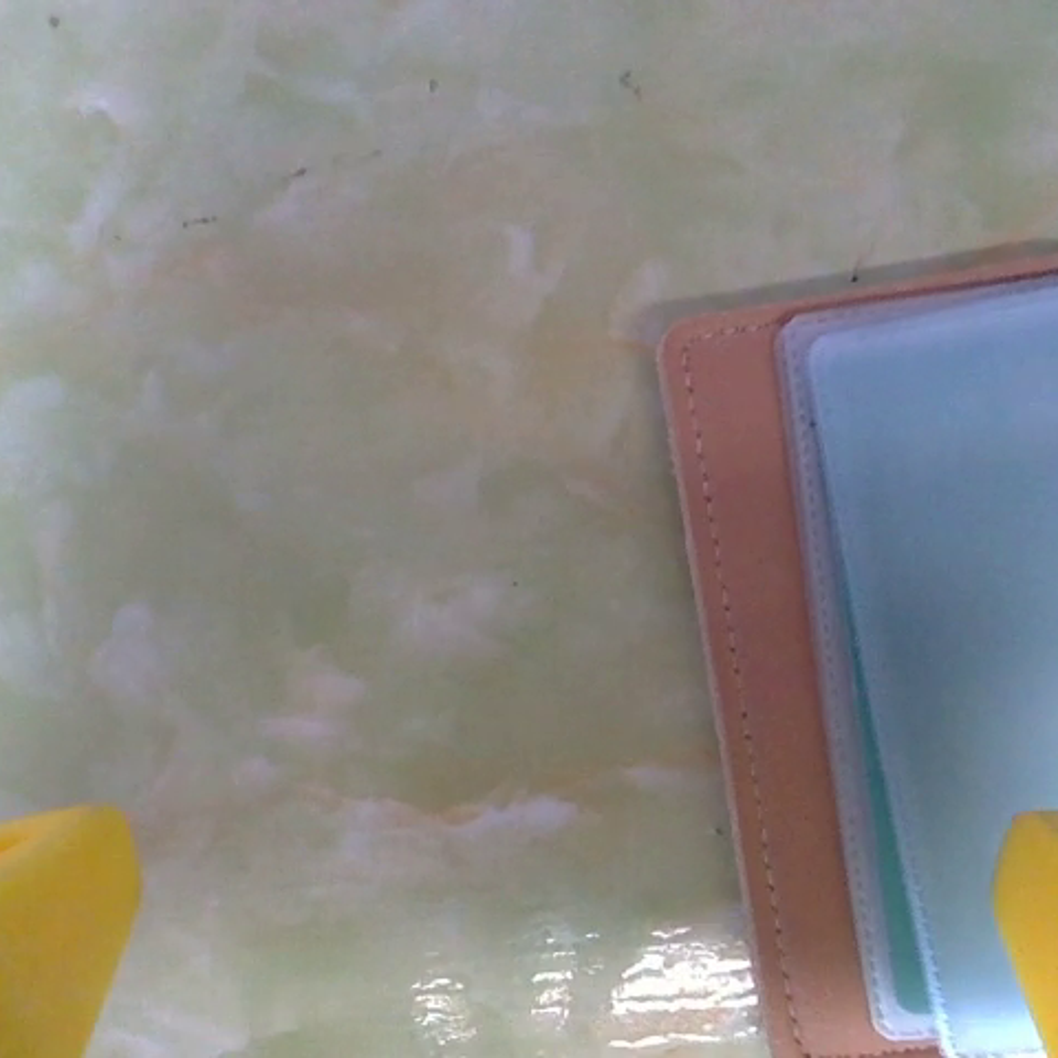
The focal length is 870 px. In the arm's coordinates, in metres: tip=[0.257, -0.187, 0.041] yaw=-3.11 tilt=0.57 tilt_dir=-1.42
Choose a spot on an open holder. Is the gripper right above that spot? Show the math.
Open holder: pixel (726, 664)
Spot straight below the gripper: (579, 746)
Gap right in the picture ≈ 0.020 m
Gap up in the picture ≈ 0.011 m
Picture right, in the arm's axes = (cos(yaw), sin(yaw)) = (cos(-3.11), sin(-3.11)) = (-1.000, -0.032)
Picture up, in the arm's axes = (-sin(yaw), cos(yaw)) = (0.032, -1.000)
Move = gap right * picture right + gap up * picture up = 0.020 * (-1.000, -0.032) + 0.011 * (0.032, -1.000) = (-0.020, -0.012) m
Goal = tip + move = (0.257, -0.187) + (-0.020, -0.012) = (0.237, -0.199) m
Distance to move = sqrt((-0.020)^2 + (-0.012)^2) = 0.023 m
Lined up (within 0.02 m)? 0.023 >= 0.02, so no
